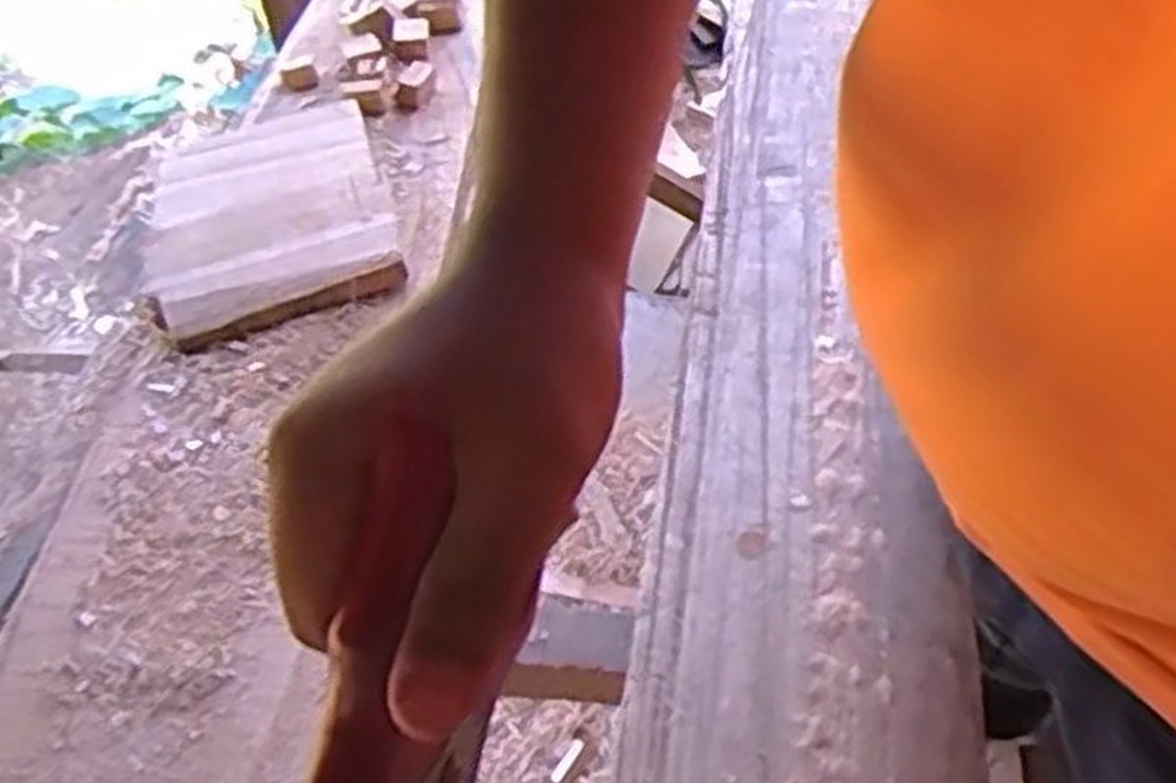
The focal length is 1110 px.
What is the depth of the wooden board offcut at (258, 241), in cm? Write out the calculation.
Endpoints: (143, 280), (394, 202)
Actual size ≈ 17.2 cm
Size in the image = sqrt((394 - 143)^2 + (280 - 202)^2) = 263 px
Depth = focal length * actual size / size in the image = 1110 * 17.2 / 263 = 72.6 cm
